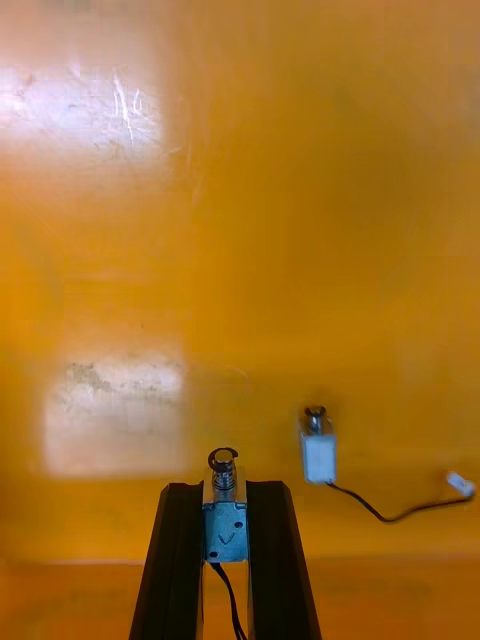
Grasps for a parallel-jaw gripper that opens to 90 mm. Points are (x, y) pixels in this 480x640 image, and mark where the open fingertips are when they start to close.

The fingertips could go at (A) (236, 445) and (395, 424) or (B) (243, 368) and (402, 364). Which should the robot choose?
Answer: A

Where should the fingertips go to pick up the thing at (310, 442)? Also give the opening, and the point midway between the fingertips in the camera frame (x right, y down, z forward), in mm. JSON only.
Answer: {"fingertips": [[267, 444], [362, 435]], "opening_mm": 34, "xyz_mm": [30, 47, 141]}

